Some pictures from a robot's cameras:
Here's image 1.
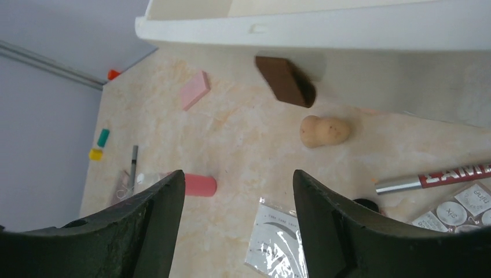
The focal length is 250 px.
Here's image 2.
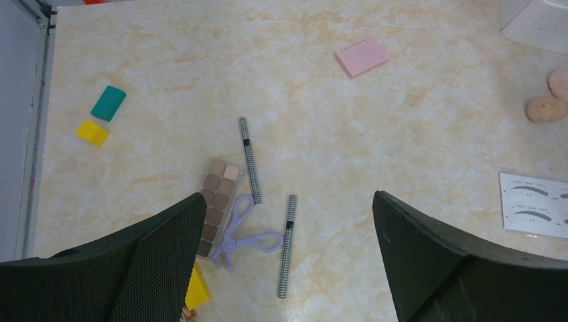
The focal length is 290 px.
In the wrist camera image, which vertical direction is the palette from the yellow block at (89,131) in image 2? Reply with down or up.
down
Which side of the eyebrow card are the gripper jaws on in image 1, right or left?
left
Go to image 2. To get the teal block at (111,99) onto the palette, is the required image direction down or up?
down
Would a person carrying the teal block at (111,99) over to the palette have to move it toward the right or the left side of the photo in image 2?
right
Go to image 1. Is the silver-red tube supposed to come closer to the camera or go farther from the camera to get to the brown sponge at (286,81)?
closer
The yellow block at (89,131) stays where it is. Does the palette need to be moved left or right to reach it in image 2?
left
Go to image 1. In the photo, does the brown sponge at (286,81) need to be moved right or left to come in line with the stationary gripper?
left
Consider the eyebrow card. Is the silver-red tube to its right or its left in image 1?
right
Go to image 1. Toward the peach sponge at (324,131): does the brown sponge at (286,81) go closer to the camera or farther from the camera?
farther
